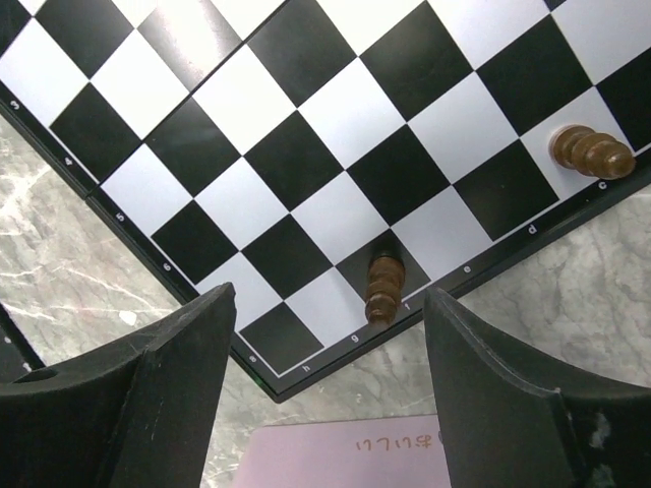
[INFO] the pink box at column 379, row 452 distance (gripper tips): 12.4 centimetres.
[INFO] TCP to the board at column 293, row 136 along tool axis: 7.0 centimetres.
[INFO] L/R of the board at column 293, row 136 w.r.t. gripper: Left.
